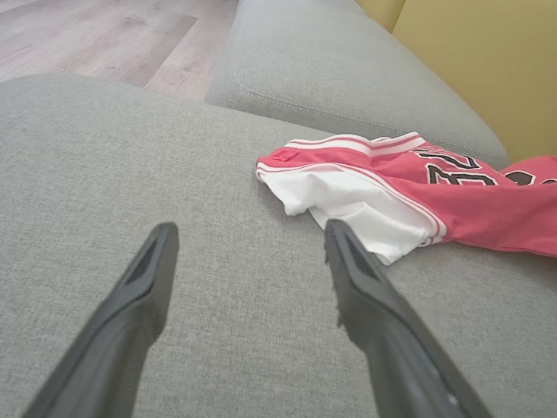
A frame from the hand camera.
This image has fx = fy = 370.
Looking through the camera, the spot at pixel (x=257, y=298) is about 8.6 inches away.
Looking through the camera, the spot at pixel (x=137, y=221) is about 9.4 inches away.
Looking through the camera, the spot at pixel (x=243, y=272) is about 9.0 inches away.
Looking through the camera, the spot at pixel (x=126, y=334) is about 2.7 inches away.
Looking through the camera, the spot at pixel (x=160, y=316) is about 3.3 inches away.
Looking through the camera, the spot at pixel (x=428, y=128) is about 25.8 inches away.
